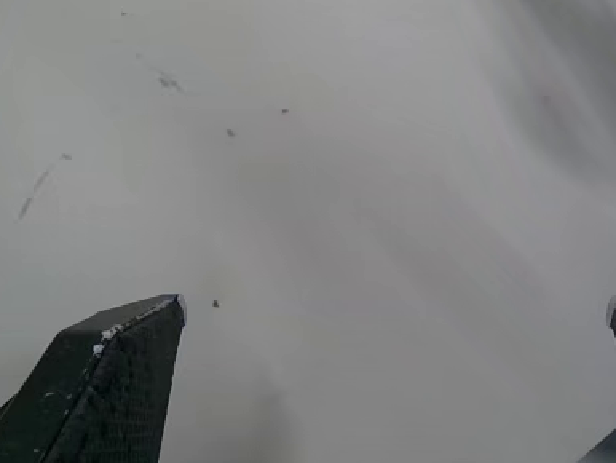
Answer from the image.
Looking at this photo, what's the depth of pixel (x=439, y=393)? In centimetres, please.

The range from the camera to pixel (x=439, y=393) is 15.0 centimeters.

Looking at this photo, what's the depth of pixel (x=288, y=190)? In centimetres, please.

The range from the camera to pixel (x=288, y=190) is 15.7 centimeters.

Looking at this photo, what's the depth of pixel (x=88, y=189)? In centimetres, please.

The range from the camera to pixel (x=88, y=189) is 13.5 centimeters.

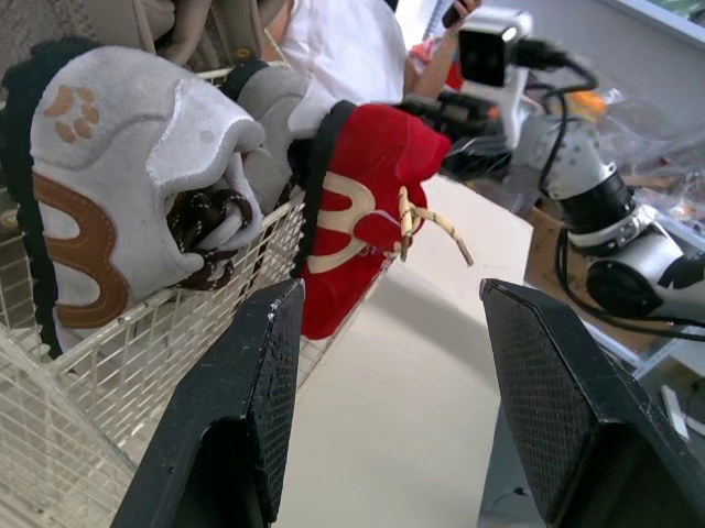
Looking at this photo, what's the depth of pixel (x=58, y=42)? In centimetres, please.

The range from the camera to pixel (x=58, y=42) is 13.9 centimeters.

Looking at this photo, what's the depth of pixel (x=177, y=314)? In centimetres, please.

The range from the camera to pixel (x=177, y=314) is 19.7 centimeters.

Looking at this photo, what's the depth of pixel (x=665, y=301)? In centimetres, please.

The range from the camera to pixel (x=665, y=301) is 36.6 centimeters.

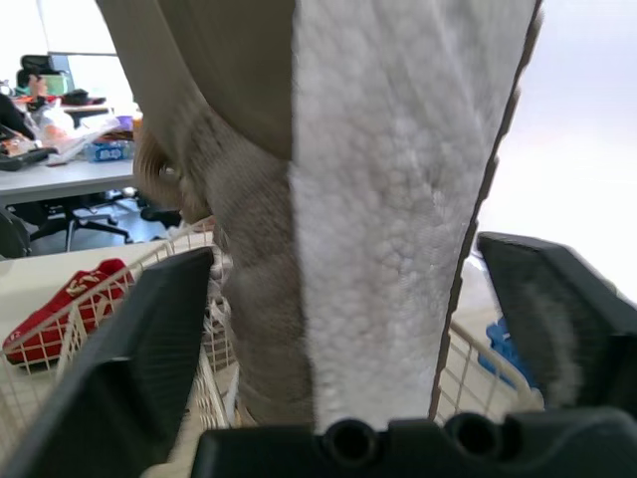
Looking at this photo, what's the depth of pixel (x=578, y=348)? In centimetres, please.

The range from the camera to pixel (x=578, y=348) is 6.7 centimeters.

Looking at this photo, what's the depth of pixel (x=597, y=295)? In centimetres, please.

The range from the camera to pixel (x=597, y=295) is 6.7 centimeters.

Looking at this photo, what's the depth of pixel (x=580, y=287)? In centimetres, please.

The range from the camera to pixel (x=580, y=287) is 6.8 centimeters.

